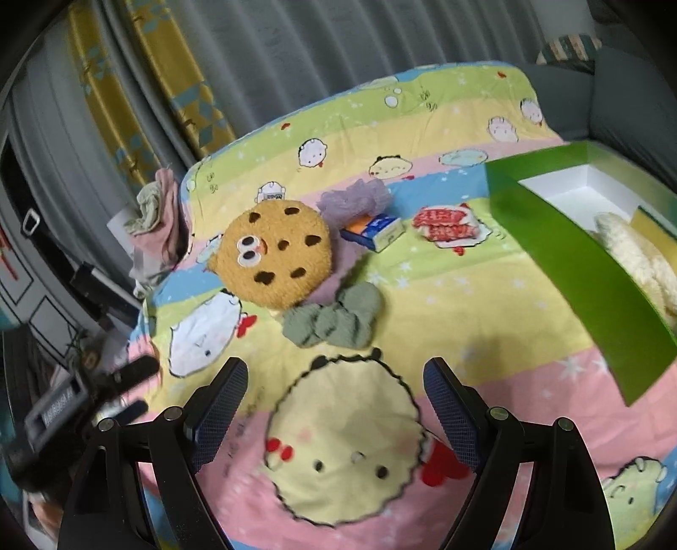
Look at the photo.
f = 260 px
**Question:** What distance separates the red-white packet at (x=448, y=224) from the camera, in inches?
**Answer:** 10.0 in.

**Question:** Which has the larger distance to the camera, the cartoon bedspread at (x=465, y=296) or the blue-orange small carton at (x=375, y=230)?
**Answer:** The blue-orange small carton.

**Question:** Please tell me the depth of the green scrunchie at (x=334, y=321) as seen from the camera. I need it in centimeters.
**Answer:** 22.5 cm.

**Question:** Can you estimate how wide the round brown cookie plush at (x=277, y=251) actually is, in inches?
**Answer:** 4.8 in.

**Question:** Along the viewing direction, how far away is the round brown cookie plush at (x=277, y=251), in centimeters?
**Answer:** 25.8 cm.

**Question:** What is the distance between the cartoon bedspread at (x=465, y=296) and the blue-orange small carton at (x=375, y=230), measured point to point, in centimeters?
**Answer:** 13.5 cm.

